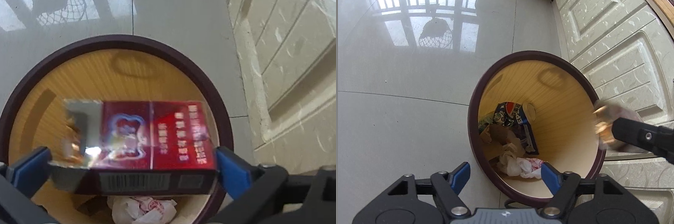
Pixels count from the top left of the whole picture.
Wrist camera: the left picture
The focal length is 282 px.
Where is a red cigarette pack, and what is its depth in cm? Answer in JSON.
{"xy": [151, 143], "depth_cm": 12.6}
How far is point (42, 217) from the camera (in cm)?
6.1
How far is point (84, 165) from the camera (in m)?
0.118
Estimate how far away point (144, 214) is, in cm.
33.9
